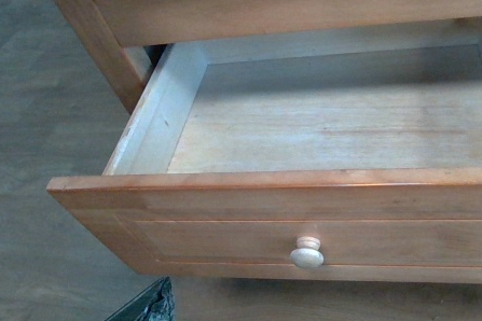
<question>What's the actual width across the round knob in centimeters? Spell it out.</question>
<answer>two centimetres</answer>
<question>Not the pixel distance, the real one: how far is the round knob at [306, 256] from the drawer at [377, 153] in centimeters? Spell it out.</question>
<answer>fifteen centimetres</answer>
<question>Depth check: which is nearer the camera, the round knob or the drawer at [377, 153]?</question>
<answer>the round knob</answer>
